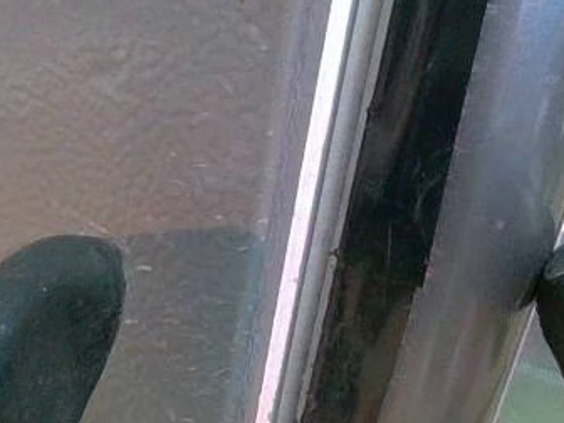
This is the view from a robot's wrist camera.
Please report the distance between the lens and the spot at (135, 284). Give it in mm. Around 114 millimetres.
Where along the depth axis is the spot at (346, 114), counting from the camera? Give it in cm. It's about 9.3 centimetres away.
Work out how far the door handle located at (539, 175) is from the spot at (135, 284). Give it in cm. Straight line: 6.5 centimetres.
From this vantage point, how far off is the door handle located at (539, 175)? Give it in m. 0.090 metres.
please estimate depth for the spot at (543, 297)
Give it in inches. Approximately 3.9 inches.
